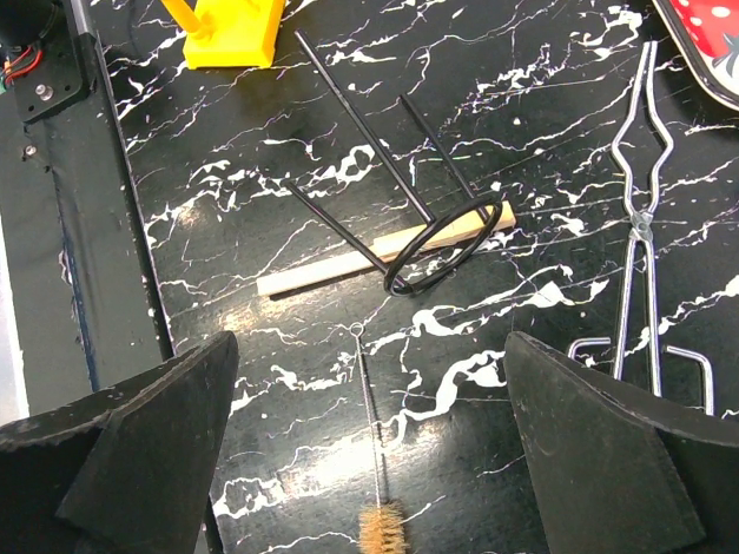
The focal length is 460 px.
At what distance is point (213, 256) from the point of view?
0.347 meters

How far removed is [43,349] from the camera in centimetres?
36.1

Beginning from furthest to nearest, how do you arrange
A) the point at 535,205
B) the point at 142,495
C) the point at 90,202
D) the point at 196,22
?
the point at 90,202
the point at 196,22
the point at 535,205
the point at 142,495

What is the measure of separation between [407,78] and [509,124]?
0.278 feet

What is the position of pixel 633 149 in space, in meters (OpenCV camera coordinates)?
(0.168, -0.081, 0.290)

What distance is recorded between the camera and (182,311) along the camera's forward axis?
34.3cm

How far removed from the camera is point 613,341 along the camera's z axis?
10.53 inches

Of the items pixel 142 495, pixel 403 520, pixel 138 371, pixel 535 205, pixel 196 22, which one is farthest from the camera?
pixel 196 22

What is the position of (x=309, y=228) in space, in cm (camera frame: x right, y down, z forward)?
(-4.3, -3.5, 33.3)

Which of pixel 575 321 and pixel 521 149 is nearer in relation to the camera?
pixel 575 321

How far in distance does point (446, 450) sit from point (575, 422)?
19.6 cm

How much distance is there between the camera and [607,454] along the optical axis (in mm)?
82

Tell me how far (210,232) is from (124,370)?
0.120 meters

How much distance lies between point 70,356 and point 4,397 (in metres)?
0.066

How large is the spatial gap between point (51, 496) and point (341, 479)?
0.245m

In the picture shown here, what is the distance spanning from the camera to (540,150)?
305mm

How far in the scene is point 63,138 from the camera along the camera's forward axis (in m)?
0.409

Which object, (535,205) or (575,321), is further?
(535,205)

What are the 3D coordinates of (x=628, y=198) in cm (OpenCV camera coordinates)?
(16.0, -4.8, 28.2)

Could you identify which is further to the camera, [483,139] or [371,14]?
[371,14]

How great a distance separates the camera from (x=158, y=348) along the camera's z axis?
33.9 cm

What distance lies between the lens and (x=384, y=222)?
1.050 feet

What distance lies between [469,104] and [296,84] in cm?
13.7
